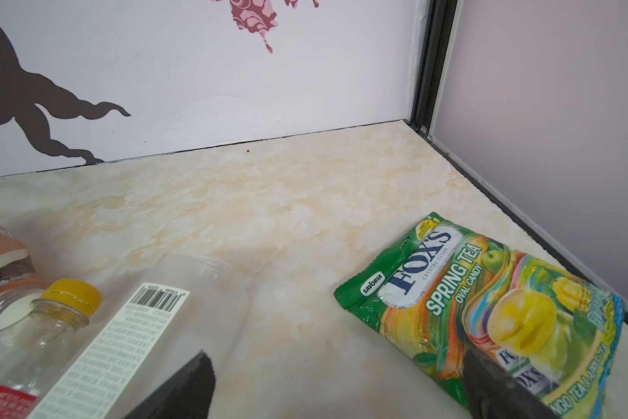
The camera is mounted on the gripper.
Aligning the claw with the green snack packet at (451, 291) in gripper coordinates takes 8.2 centimetres to the right and 3.8 centimetres down.
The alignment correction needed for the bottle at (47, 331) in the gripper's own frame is 18.4 centimetres to the left and 4.9 centimetres down.
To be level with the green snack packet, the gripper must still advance 7.7 centimetres.
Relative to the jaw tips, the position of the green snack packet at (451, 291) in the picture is higher.
